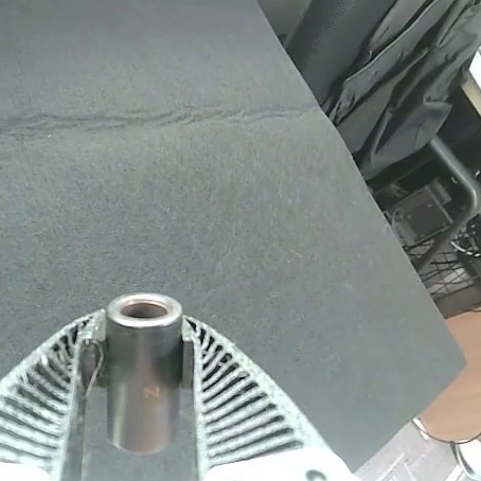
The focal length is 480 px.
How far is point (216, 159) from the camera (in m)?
0.41
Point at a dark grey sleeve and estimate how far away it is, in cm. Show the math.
Location: (142, 370)
Endpoints: (141, 292), (141, 452)
Apparent span = 452 - 292 = 160 px
Real span ≈ 4.4 cm
Distance from the camera = focal length * real span / apparent span = 480 * 4.4 / 160 = 13.2 cm
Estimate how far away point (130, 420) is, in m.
0.13
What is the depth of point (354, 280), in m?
0.43
